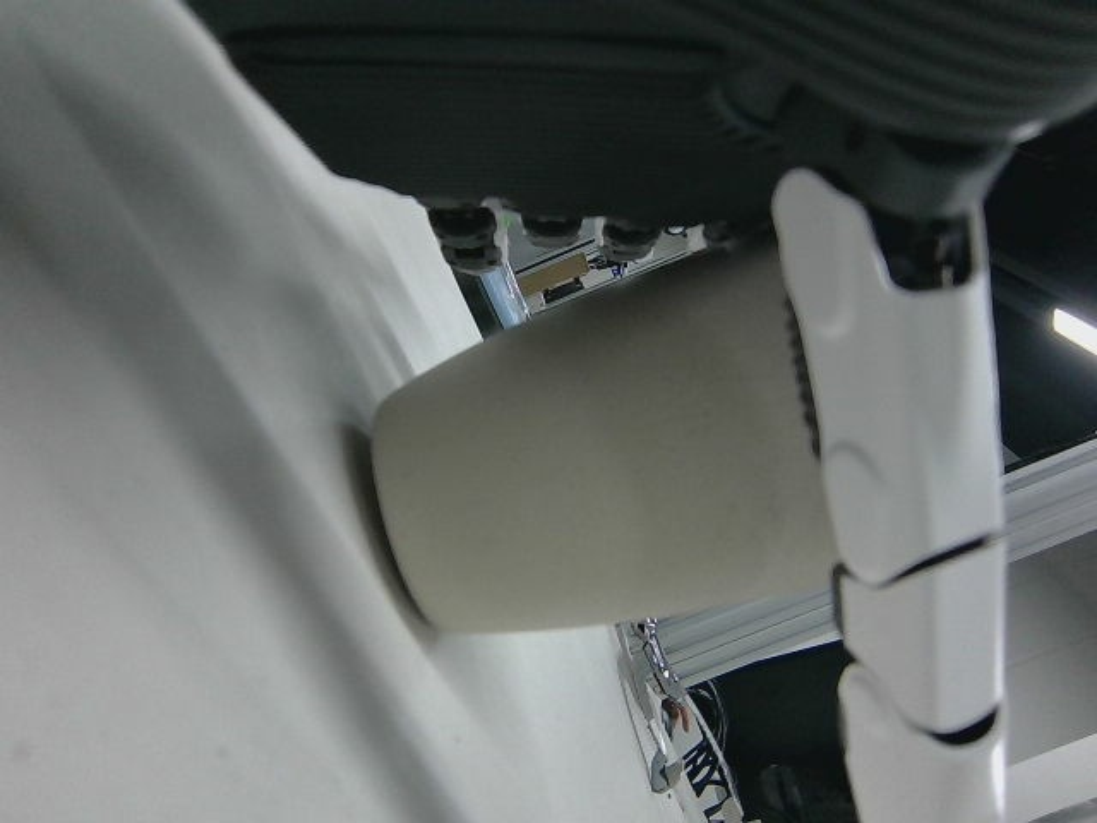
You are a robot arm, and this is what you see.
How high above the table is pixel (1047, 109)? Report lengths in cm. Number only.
9.0
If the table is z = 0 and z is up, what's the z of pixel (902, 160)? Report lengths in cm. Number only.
8.1
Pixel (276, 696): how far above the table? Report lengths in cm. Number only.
0.0
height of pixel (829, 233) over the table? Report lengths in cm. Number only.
7.6
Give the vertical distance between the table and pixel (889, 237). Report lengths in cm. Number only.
7.9
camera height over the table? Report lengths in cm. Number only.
4.9
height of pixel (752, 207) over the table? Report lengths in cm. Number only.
7.6
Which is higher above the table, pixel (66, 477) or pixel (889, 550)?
pixel (889, 550)
